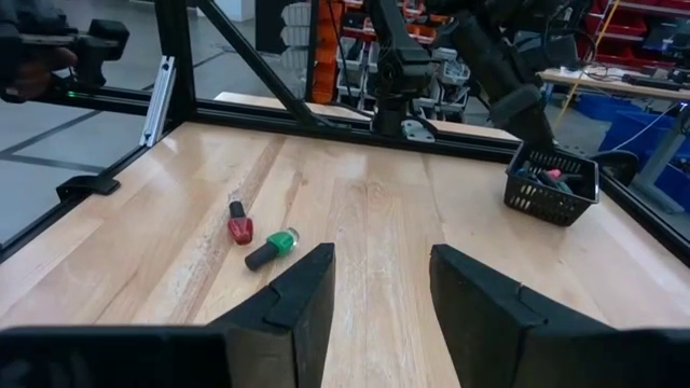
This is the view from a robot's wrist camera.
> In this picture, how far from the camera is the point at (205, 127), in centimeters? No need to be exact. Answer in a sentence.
The depth of the point at (205, 127) is 60 cm.
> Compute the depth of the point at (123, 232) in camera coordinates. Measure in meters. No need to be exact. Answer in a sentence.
The camera is separated from the point at (123, 232) by 0.35 m.
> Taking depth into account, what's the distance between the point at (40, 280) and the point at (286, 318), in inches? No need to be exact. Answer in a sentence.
The straight-line distance between the point at (40, 280) and the point at (286, 318) is 14 in.
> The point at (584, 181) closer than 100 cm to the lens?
Yes.
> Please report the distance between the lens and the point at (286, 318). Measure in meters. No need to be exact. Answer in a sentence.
The depth of the point at (286, 318) is 0.06 m.
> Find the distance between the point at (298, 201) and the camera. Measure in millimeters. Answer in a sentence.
In camera coordinates, the point at (298, 201) has a depth of 443 mm.
